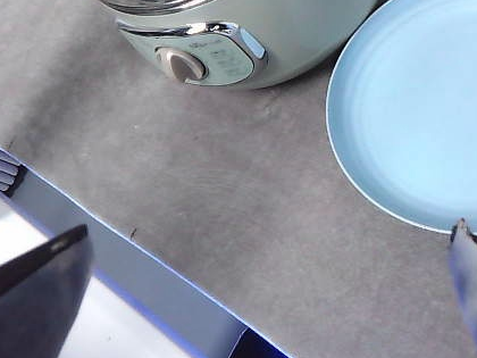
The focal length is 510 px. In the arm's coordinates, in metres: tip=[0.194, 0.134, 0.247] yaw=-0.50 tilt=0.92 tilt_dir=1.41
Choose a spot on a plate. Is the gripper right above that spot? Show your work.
Plate: at (476, 97)
Going straight down, the gripper lands at: (414, 341)
Offset right in the picture ≈ 0.064 m
Offset up in the picture ≈ 0.158 m
Picture right, in the arm's axes = (cos(yaw), sin(yaw)) = (cos(-0.50), sin(-0.50)) = (0.878, -0.479)
Picture up, in the arm's axes = (-sin(yaw), cos(yaw)) = (0.479, 0.878)
Move = offset right × picture right + offset up × picture up = 0.064 × (0.878, -0.479) + 0.158 × (0.479, 0.878) = (0.132, 0.108) m
New position = tip + move = (0.194, 0.134) + (0.132, 0.108) = (0.326, 0.242) m
Distance to move = √(0.132² + 0.108²) = 0.171 m
Lined up (within 0.02 m)? 0.171 ≥ 0.02, so no
